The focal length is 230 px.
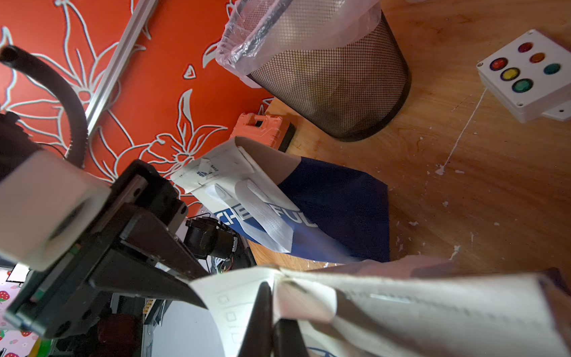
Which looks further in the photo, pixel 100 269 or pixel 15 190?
pixel 100 269

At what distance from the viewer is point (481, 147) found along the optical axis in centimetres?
29.8

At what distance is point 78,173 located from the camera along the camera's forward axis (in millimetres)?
77

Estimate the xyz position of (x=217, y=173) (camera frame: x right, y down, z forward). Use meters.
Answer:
(-0.078, -0.006, 0.255)

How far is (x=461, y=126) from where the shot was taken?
32.2 cm

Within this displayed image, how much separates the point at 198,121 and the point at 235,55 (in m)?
0.511

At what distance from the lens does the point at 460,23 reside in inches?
14.73

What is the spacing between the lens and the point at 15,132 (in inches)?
2.73

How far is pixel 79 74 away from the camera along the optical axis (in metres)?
0.547

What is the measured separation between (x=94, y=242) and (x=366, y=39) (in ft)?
1.133

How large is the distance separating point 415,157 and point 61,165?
0.391 meters

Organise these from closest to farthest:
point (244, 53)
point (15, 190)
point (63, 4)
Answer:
point (15, 190), point (244, 53), point (63, 4)

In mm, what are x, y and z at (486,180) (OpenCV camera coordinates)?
(238, 2, 284)

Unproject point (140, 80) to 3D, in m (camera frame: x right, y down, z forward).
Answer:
(-0.418, -0.263, 0.610)

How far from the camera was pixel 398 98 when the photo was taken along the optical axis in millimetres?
388

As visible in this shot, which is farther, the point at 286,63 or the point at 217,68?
the point at 217,68

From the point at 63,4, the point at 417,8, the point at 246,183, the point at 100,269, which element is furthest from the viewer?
the point at 63,4

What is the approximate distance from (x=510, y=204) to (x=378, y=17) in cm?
25.2

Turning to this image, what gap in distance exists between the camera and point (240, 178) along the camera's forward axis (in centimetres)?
23.2

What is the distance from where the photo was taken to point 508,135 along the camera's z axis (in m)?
0.283

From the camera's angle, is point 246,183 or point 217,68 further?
point 217,68

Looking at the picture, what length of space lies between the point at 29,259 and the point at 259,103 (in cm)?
78.5

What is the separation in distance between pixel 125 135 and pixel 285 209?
654 mm
